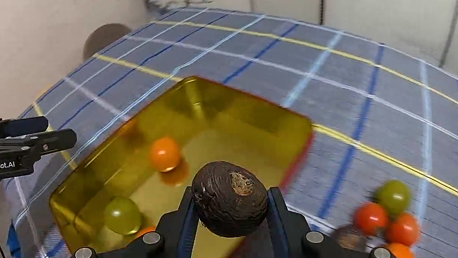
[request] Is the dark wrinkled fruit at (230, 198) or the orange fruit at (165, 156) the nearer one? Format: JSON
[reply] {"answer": "dark wrinkled fruit"}
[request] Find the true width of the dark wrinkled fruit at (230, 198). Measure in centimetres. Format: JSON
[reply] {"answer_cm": 3.4}
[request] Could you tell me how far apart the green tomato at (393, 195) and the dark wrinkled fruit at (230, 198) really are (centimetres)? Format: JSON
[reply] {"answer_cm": 16.1}
